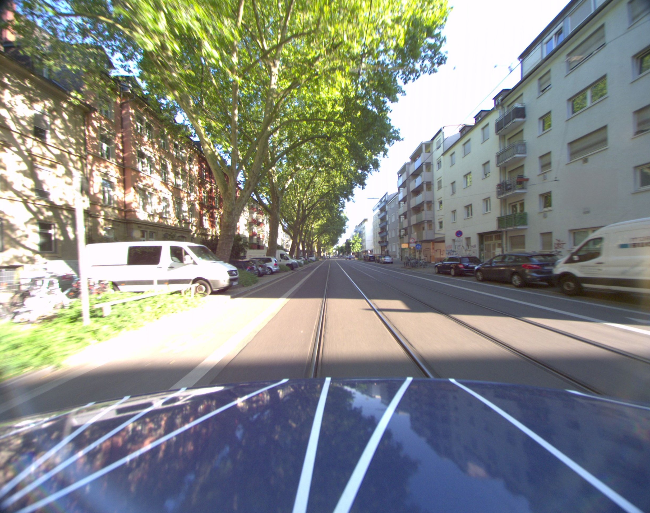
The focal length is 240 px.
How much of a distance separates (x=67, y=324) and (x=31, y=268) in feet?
40.1

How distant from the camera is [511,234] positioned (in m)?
19.6

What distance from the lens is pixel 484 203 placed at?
75.1 ft

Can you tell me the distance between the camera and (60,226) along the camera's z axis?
15569 mm

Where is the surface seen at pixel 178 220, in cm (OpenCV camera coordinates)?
(-1588, -393, 2634)

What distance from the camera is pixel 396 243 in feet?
179

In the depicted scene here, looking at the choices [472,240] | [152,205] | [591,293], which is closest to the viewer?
[591,293]

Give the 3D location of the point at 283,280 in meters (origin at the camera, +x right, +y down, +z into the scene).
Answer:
(-3.01, 1.76, 17.72)

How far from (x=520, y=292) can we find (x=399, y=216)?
126 feet

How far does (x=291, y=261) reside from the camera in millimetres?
27950

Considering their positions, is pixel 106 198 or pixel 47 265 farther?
pixel 106 198

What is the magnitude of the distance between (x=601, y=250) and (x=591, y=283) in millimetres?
1112

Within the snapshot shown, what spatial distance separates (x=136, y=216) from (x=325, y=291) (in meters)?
19.3

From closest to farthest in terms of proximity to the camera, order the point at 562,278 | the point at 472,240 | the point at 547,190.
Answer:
1. the point at 562,278
2. the point at 547,190
3. the point at 472,240

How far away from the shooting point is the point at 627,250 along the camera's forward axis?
21.9ft

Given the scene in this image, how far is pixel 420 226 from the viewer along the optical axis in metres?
39.5

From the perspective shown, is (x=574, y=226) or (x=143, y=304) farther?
(x=574, y=226)

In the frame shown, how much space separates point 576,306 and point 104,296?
1471cm

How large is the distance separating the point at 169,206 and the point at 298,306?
77.6 ft

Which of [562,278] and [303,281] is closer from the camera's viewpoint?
[562,278]

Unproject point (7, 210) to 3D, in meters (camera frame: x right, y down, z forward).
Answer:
(-16.92, -2.46, 13.09)

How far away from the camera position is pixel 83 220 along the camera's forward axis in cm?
1691

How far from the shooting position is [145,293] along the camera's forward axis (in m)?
9.49
